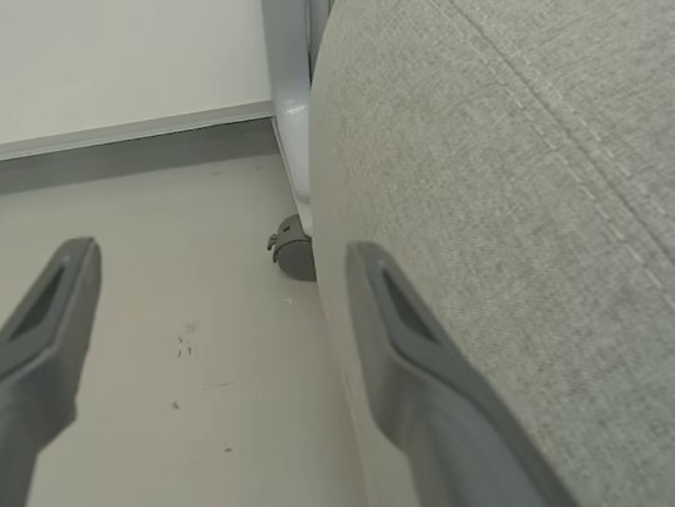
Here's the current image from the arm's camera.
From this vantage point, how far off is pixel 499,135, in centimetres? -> roughly 18.4 centimetres
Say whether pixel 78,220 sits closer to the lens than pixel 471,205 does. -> nope
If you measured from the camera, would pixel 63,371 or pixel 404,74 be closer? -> pixel 63,371
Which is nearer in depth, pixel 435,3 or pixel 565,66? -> pixel 565,66
